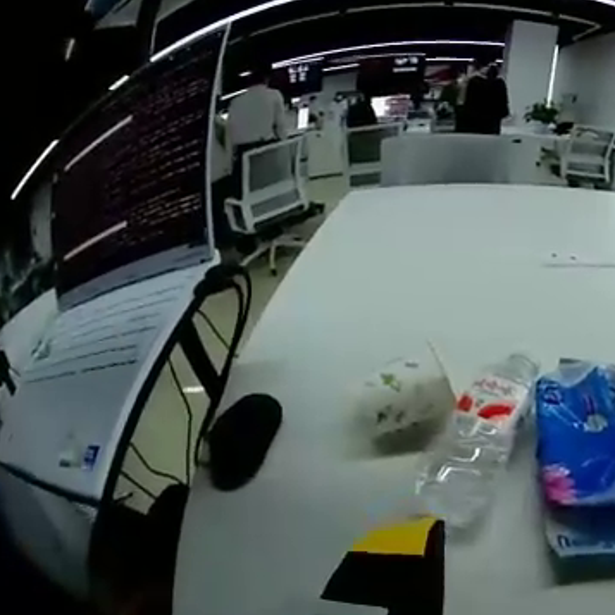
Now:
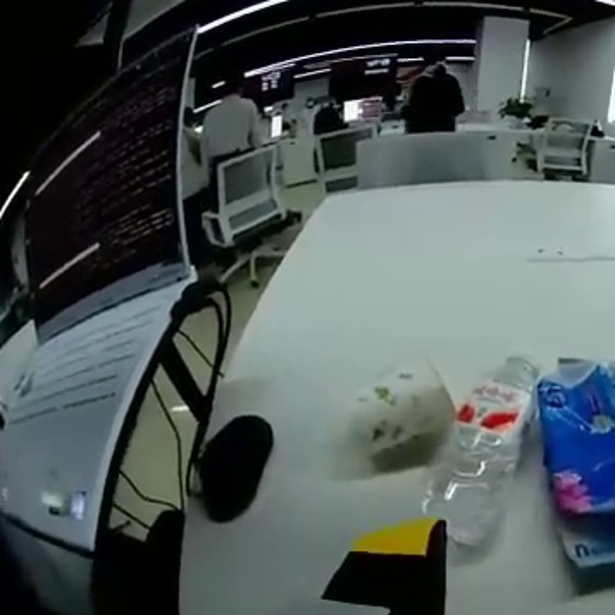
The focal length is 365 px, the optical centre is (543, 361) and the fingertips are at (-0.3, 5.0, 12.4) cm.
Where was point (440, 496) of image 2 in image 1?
[433, 479]
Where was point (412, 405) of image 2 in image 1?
[414, 393]
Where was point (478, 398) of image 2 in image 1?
[477, 390]
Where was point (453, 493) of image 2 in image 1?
[446, 476]
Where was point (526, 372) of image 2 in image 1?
[526, 369]
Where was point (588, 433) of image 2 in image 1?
[581, 431]
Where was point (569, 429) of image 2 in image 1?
[563, 426]
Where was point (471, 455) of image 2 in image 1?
[466, 442]
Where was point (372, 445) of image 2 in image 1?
[376, 428]
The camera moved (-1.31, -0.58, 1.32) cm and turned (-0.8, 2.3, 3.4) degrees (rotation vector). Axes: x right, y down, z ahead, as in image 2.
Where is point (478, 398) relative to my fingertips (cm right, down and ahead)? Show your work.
In image 1: (477, 390)
Lens distortion: small
Corrected for the turn = (477, 390) rotated by (0.8, -2.3, -3.4) degrees = (464, 389)
Parallax in x = 464 − 478 = -14 px
Pixels from centre = 464 − 543 = -79 px
Depth = (focal length × move right − pixels from centre × move ahead) / parallax = (365 × (-1.31) − (-79) × 1.32) / (-14) = (-478.15 − (-104.28)) / (-14) = -373.87 / (-14) = 26.7 cm
Right of the camera ≈ -4.9 cm
Down from the camera ≈ 2.8 cm
From the fingertips = (right, down, depth) − fingertips = (-4.9, 2.8, 26.7) − (-0.3, 5.0, 12.4) = (-4.6, -2.2, 14.3) cm
If I closed now, would that point be between the fingertips? no
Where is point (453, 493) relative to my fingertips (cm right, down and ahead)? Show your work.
In image 1: (446, 476)
Lens distortion: small
Corrected for the turn = (446, 476) rotated by (0.8, -2.3, -3.4) degrees = (438, 478)
Parallax in x = 438 − 453 = -15 px
Pixels from centre = 438 − 543 = -105 px
Depth = (focal length × move right − pixels from centre × move ahead) / parallax = (365 × (-1.31) − (-105) × 1.32) / (-15) = (-478.15 − (-138.6)) / (-15) = -339.55 / (-15) = 22.6 cm
Right of the camera ≈ -6.0 cm
Down from the camera ≈ 8.8 cm
From the fingertips = (right, down, depth) − fingertips = (-6.0, 8.8, 22.6) − (-0.3, 5.0, 12.4) = (-5.7, 3.8, 10.2) cm
If I closed now, would that point be between the fingertips? no
